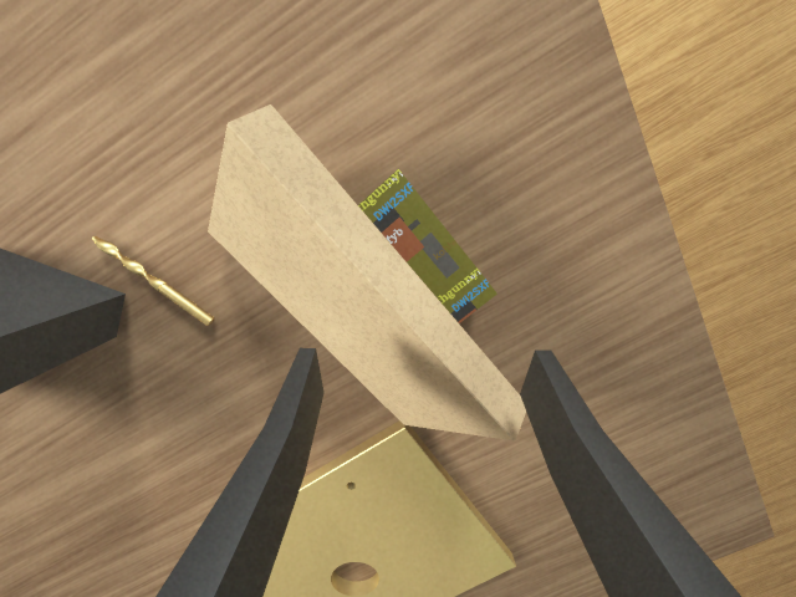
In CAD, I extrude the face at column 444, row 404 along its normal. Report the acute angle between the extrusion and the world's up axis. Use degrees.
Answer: 46
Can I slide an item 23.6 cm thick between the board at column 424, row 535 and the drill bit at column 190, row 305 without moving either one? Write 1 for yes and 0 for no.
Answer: 0
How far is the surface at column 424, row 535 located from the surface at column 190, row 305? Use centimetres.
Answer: 22.1
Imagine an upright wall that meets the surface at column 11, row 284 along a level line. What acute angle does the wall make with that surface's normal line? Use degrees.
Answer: 90
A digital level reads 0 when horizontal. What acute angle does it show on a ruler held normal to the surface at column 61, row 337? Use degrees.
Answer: 0
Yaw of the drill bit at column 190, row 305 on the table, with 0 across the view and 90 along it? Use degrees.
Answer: 42
